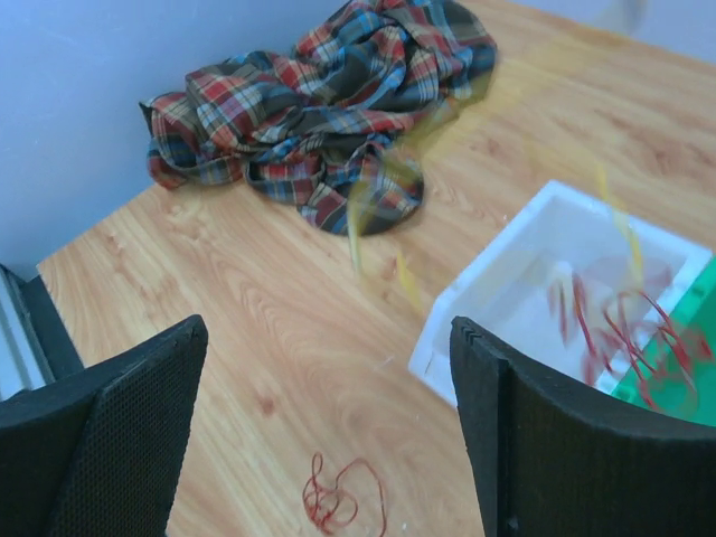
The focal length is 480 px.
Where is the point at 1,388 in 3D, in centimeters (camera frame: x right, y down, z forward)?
(-35.4, 11.9, 46.6)

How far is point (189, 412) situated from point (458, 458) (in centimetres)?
27.1

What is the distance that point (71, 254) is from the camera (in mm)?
558

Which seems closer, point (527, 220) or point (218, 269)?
point (527, 220)

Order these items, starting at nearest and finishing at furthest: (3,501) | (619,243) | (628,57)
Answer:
1. (3,501)
2. (619,243)
3. (628,57)

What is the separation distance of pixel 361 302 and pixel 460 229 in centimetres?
12.0

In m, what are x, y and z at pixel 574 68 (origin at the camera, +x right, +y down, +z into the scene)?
(0.256, -0.236, 0.568)

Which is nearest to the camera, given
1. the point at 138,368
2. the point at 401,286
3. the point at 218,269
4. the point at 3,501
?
the point at 3,501

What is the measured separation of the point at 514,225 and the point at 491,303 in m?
0.077

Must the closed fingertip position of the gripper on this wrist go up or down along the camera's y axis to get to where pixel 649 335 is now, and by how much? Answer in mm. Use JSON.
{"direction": "down", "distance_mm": 22}

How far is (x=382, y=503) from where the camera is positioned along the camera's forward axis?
1.133ft

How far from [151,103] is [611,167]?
48.5 centimetres

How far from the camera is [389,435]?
0.372 m

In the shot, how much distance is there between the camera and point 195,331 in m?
0.135

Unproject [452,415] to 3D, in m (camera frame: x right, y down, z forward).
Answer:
(0.072, 0.113, 0.371)

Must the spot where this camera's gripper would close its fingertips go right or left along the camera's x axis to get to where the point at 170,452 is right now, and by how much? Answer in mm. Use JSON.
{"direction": "left", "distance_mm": 37}

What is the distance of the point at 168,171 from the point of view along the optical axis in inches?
21.04

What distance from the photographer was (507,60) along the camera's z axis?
1.967 ft

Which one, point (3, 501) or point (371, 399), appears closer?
point (3, 501)

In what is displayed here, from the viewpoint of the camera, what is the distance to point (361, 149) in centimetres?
49.6

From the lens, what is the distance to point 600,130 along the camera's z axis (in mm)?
506

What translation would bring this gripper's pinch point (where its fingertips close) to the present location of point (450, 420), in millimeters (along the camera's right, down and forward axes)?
(80, 97, 221)

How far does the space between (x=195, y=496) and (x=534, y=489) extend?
0.359m

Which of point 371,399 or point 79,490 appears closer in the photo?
point 79,490

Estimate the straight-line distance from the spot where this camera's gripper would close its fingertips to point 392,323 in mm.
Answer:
281

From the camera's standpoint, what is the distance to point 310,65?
21.21 inches

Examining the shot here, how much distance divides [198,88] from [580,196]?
39.6 centimetres
